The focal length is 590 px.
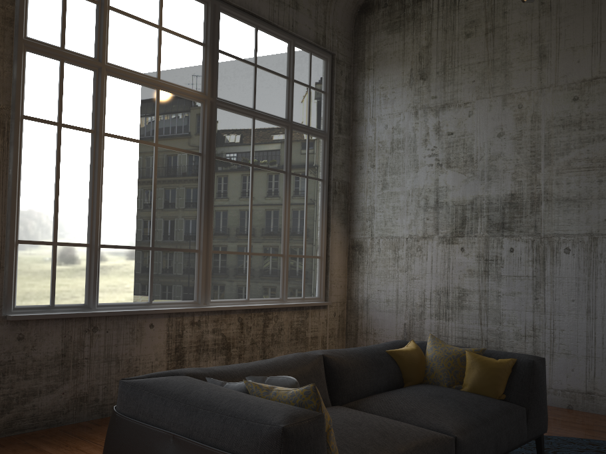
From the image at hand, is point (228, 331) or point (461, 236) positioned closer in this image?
point (228, 331)

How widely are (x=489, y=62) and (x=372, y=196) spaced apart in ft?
7.22

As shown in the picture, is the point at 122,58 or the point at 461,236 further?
the point at 461,236

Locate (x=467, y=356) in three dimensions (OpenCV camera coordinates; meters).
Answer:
(1.21, 0.95, 4.29)

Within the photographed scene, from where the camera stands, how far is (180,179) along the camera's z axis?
6140mm

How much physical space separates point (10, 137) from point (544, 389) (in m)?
4.57

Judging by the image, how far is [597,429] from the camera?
543 cm

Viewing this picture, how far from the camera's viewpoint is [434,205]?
746 centimetres

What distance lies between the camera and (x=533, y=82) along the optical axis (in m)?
6.78

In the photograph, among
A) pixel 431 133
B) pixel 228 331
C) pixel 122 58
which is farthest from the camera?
pixel 431 133

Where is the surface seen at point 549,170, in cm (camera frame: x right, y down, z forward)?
(273, -62, 658)

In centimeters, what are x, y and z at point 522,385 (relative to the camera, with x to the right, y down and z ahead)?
(155, 113, 414)

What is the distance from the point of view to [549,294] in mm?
6469

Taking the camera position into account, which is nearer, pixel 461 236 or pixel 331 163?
pixel 461 236

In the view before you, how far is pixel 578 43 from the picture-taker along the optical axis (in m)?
6.50

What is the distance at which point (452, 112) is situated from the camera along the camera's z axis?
7.39 m

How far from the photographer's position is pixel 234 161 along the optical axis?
672cm

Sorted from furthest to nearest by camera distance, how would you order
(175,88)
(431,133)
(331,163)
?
(331,163)
(431,133)
(175,88)

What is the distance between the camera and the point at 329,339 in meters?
7.90

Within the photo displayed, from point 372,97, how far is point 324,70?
0.75 metres

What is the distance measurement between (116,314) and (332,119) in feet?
13.5

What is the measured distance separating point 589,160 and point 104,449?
18.3 ft

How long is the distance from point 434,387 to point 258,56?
4.54m
